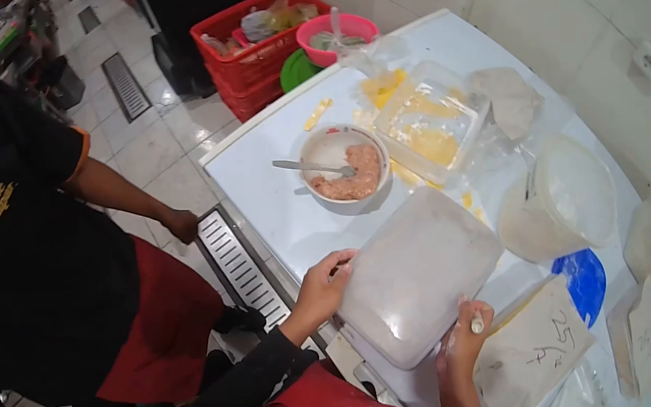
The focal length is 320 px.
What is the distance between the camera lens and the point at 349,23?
3.682ft

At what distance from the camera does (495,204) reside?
547mm

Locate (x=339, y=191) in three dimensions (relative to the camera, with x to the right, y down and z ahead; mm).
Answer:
(22, -19, 497)

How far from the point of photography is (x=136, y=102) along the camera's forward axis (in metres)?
1.858

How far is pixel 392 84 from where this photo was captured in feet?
2.168

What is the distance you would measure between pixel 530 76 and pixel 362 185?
0.623m

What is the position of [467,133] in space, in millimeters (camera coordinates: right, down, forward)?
(290, -148, 600)

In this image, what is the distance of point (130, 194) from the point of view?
0.550 meters

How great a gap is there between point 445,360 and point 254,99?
1.414 meters

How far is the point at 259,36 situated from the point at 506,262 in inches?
59.29

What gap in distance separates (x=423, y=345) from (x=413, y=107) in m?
0.462

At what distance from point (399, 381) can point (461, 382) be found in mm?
131

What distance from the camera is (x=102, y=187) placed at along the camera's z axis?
494mm

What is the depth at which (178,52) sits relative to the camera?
1.415 metres

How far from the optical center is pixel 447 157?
576mm

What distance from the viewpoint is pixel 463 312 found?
14.27 inches

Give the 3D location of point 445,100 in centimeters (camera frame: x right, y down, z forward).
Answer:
(26.2, -22.8, 63.8)
